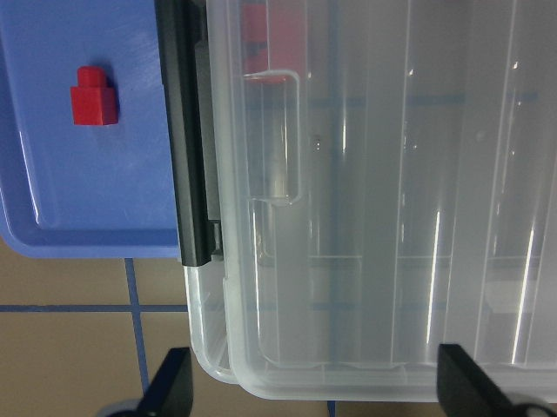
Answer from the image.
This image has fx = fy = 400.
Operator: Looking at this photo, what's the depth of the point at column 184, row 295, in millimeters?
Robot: 485
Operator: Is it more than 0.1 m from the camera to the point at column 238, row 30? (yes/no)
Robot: yes
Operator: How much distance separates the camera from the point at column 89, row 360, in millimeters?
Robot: 517
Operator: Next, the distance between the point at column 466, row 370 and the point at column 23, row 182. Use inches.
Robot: 18.9
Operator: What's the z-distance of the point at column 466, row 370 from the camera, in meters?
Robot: 0.124
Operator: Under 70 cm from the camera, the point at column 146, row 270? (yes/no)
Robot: yes
